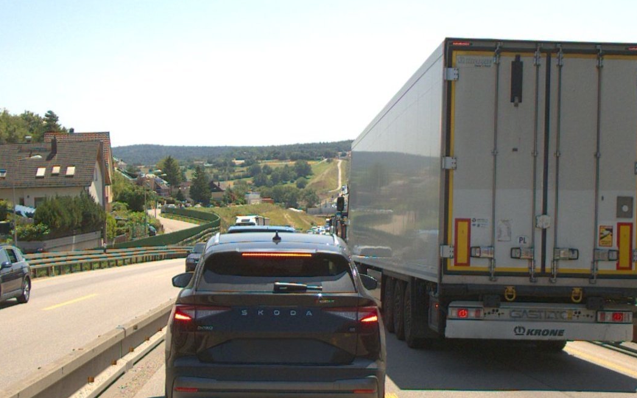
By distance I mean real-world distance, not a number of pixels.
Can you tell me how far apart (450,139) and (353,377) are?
5.18 meters

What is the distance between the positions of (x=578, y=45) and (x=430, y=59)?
2193 mm

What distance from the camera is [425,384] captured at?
35.9 ft

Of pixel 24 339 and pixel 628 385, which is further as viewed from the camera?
pixel 24 339

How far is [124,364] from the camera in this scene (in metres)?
11.4

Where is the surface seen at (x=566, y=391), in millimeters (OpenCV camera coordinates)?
(2657, 1963, 10555)

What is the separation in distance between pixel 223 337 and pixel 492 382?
4961 mm

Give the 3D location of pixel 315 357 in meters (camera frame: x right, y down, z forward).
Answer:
(-0.03, 1.12, 7.26)

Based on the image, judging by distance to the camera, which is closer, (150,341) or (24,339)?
(150,341)

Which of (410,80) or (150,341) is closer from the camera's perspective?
(150,341)

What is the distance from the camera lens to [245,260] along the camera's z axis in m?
7.41

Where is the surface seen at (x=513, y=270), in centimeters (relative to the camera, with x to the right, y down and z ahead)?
(232, 81, 1179)

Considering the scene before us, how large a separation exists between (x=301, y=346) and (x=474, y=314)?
498cm

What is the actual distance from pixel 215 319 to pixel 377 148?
13.1 meters

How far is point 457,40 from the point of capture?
11.8 metres

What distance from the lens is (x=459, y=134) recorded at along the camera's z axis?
11.4 metres

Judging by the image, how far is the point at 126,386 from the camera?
34.4 feet

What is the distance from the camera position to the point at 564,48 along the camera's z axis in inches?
461

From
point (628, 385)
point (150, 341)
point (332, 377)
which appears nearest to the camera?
point (332, 377)

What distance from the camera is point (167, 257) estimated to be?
71.0 m

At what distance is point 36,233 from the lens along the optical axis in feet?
243

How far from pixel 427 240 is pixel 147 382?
4.57 m

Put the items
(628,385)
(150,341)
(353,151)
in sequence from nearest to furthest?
(628,385) < (150,341) < (353,151)
